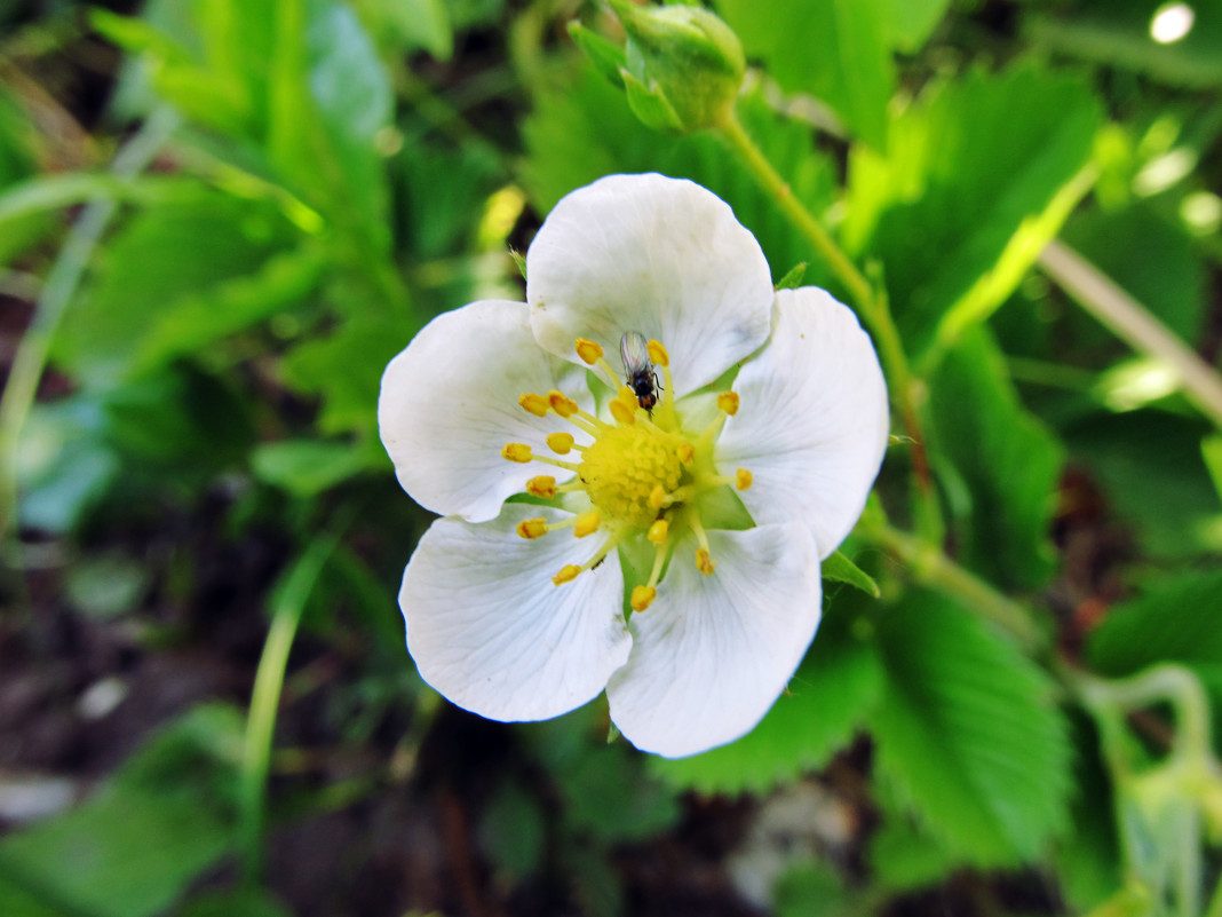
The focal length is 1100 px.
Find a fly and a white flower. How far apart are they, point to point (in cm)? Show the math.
Fly: pixel (640, 370), depth ≈ 4.0 cm
White flower: pixel (632, 473), depth ≈ 4.0 cm
Difference across the image ≈ 0.4 cm
Depth difference = 4.0 - 4.0 = 0.0 cm
Straight-line distance = √(difference across the image² + depth difference²) = √(0.4² + 0.0²) = 0.4 cm
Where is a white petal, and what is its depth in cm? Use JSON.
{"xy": [809, 418], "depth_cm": 3.6}
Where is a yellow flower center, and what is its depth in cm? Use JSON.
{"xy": [628, 469], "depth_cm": 4.0}
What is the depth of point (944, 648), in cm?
5.3
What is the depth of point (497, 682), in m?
0.037
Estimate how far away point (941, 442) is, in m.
0.058
